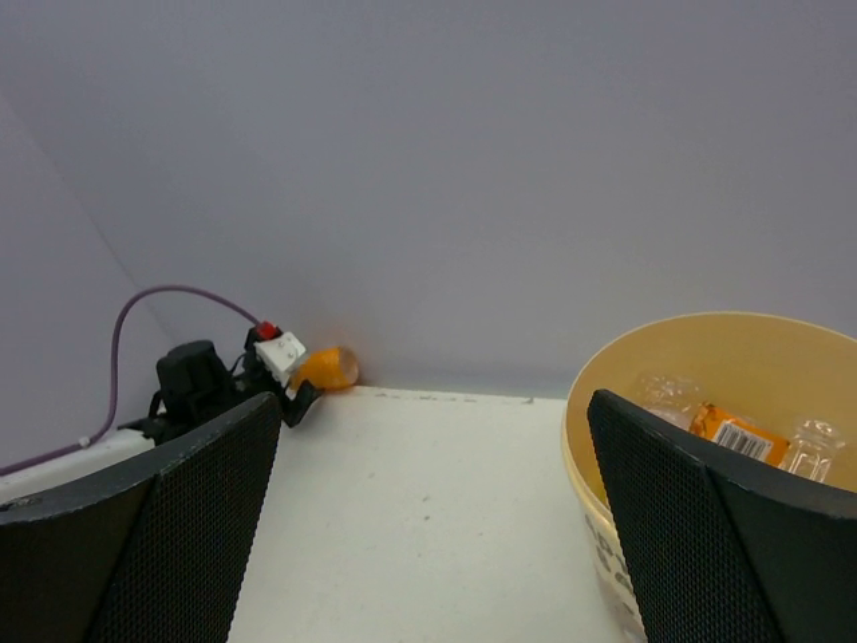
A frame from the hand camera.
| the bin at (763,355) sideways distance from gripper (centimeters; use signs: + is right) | 26.8 |
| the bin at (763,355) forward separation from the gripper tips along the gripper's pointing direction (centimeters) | 17.7 |
